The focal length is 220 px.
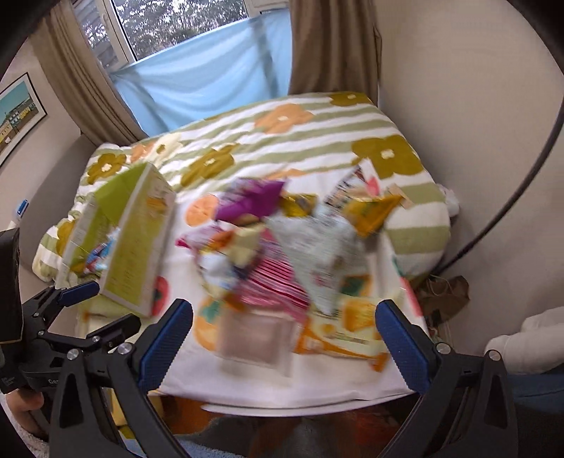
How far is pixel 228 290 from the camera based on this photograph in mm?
261

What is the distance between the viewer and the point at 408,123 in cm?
84.9

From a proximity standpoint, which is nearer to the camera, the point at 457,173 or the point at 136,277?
the point at 136,277

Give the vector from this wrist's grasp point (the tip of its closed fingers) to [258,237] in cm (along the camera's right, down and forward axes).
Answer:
(-3.1, -4.0, 13.7)

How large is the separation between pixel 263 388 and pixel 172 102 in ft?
5.723

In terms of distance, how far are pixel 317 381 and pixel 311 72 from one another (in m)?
1.445

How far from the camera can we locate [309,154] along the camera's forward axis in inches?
29.87

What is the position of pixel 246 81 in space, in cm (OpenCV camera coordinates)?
(-24.8, -109.1, 118.8)

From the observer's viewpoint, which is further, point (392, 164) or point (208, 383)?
point (392, 164)

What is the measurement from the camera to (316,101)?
3.221ft

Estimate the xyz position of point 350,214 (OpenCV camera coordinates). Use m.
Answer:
(0.089, -0.034, 0.277)

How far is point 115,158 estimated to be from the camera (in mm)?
1033

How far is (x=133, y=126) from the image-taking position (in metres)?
1.189

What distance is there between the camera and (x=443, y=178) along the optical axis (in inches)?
27.12

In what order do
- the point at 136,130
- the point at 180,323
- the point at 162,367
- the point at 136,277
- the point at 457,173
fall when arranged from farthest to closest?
the point at 136,130, the point at 457,173, the point at 136,277, the point at 180,323, the point at 162,367

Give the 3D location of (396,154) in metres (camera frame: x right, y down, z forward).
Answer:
(0.402, -0.303, 0.649)

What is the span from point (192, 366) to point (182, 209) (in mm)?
335

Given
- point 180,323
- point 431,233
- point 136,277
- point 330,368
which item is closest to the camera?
point 180,323

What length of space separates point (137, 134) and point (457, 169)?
6.527 ft

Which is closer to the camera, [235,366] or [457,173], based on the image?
[235,366]

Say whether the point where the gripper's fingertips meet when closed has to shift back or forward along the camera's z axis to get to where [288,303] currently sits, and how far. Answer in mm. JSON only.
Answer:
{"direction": "forward", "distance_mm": 127}

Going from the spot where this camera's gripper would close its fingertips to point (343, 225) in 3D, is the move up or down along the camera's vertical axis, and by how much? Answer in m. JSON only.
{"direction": "up", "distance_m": 0.053}

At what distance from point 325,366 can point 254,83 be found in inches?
62.82

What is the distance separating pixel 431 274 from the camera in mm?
634

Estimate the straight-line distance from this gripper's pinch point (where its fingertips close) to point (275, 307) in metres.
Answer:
0.177

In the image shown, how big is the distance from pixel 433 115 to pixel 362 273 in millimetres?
851

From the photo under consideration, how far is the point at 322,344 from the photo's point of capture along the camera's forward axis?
0.225m
